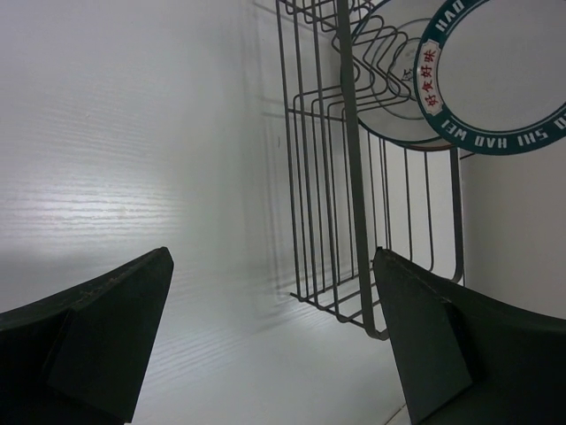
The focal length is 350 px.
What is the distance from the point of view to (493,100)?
35.6cm

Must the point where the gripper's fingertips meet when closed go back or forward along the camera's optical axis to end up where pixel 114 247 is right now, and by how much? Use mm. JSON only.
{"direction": "forward", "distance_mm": 87}

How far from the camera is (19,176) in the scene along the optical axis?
0.647ft

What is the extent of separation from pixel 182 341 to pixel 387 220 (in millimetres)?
360

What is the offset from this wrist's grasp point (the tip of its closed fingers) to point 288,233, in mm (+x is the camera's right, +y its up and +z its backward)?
(9, -3, -220)

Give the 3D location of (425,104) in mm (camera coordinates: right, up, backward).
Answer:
(156, 120, -385)

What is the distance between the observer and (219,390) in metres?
0.300

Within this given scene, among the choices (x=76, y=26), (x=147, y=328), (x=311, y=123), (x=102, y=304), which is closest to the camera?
(x=102, y=304)

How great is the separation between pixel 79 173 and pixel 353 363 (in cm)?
39.1

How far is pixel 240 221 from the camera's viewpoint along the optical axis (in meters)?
0.322

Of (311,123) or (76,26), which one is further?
(311,123)

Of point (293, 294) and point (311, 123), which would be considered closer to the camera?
point (293, 294)

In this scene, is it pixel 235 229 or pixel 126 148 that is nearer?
pixel 126 148

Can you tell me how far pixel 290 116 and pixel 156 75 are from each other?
0.502 feet

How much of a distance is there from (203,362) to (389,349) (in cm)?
33.7

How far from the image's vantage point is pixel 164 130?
0.266 metres

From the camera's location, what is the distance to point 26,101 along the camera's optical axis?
20.1 cm

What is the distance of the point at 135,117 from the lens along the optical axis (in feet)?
0.819

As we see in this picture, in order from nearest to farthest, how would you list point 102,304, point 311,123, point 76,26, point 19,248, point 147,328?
point 102,304 < point 147,328 < point 19,248 < point 76,26 < point 311,123

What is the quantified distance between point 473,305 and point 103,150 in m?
0.234

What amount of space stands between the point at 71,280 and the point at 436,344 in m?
0.216

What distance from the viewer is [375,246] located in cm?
50.0

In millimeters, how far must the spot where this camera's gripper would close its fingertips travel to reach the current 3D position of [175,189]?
151

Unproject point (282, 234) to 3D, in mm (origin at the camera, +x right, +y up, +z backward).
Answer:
(-4, -22, -362)

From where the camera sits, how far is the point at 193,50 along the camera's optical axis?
0.948 feet

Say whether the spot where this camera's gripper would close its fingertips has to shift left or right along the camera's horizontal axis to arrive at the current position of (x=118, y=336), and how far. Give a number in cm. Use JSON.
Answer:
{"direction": "left", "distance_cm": 4.2}

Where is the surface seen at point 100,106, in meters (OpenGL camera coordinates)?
(-0.125, 0.071, -0.232)
